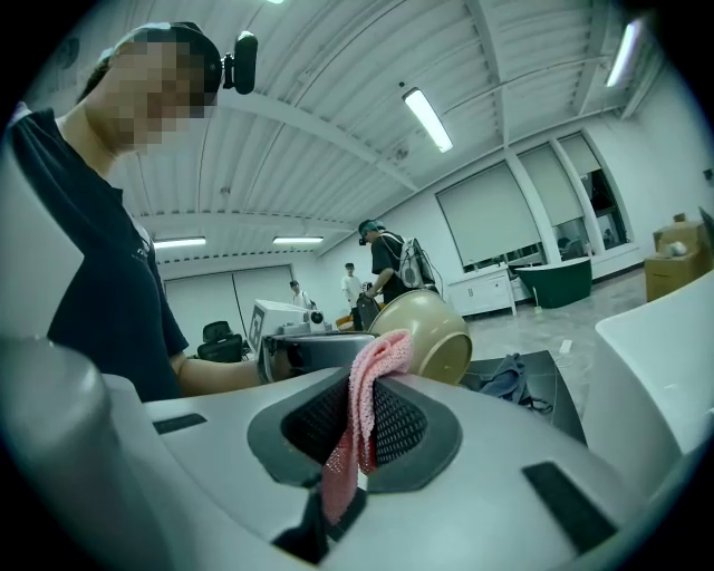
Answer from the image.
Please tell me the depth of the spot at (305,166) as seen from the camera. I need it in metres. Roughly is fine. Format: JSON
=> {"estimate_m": 2.0}
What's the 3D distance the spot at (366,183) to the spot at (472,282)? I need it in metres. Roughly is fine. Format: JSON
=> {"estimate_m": 2.5}
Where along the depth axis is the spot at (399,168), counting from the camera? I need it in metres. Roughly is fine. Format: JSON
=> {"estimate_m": 2.6}
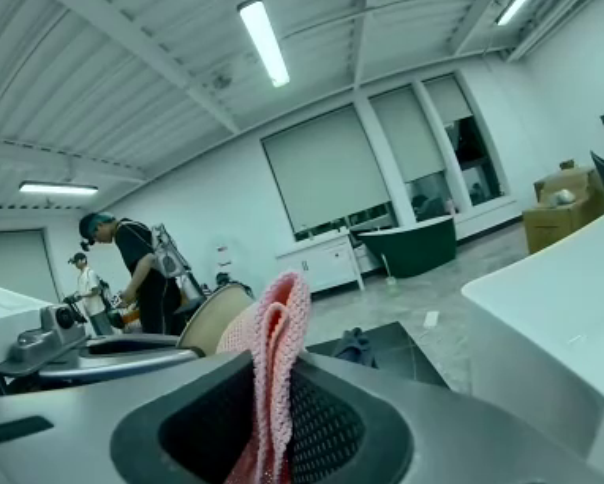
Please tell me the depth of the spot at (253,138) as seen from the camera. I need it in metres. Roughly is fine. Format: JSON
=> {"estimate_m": 3.5}
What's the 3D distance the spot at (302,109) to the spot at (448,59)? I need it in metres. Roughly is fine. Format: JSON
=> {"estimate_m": 2.4}
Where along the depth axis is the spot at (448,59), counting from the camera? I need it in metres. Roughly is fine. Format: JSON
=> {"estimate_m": 2.9}
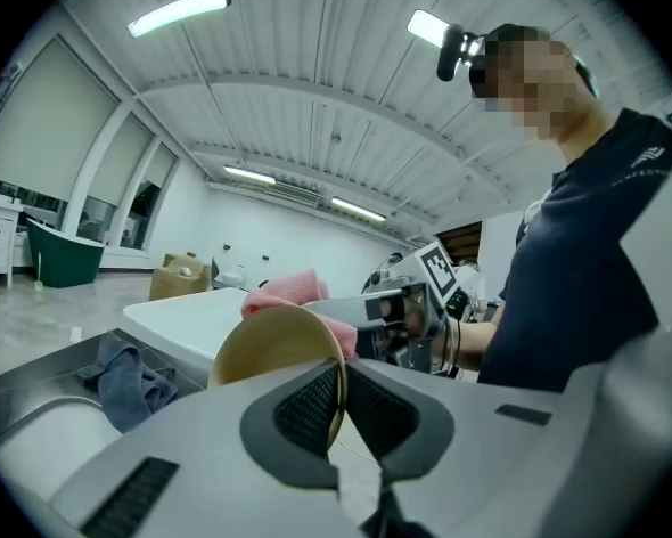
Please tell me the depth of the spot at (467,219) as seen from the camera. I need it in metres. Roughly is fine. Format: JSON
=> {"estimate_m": 2.6}
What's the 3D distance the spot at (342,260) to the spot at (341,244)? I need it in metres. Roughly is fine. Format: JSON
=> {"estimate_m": 0.4}
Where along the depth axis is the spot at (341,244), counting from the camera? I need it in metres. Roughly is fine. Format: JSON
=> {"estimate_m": 4.8}
